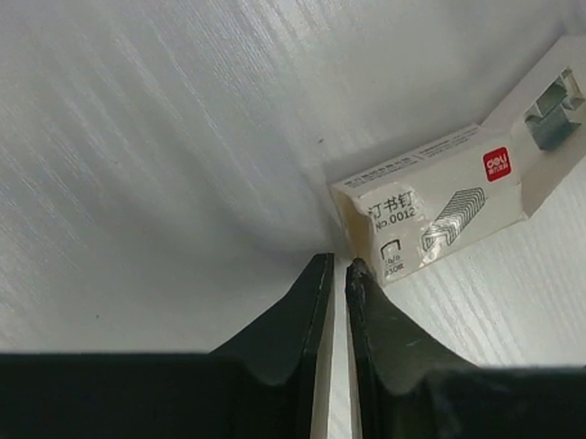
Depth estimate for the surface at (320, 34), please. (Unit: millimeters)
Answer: 129 mm
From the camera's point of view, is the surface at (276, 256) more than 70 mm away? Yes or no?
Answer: yes
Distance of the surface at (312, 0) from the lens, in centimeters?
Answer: 12.6 cm
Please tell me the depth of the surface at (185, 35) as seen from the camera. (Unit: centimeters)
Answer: 11.9 cm
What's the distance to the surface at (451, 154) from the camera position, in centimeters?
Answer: 13.6 cm
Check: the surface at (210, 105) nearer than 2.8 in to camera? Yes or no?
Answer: no
